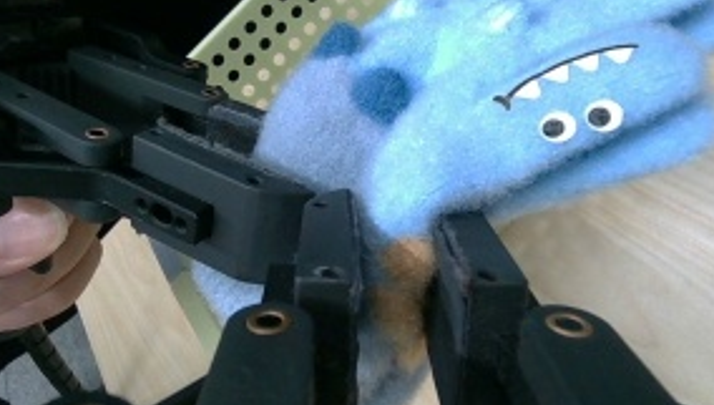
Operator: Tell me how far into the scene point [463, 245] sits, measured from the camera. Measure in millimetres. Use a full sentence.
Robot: Relative to the camera, point [463, 245] sits at a depth of 76 millimetres.
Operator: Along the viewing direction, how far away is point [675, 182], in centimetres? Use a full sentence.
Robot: Point [675, 182] has a depth from the camera of 24.8 centimetres.
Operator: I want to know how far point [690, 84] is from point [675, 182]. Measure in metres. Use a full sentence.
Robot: distance from point [690, 84] to point [675, 182] is roughly 0.172 metres
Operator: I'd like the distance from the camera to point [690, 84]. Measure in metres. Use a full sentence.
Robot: From the viewpoint of this photo, point [690, 84] is 0.097 metres away.
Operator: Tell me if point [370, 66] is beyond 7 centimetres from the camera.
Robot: yes
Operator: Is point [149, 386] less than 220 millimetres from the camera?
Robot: no
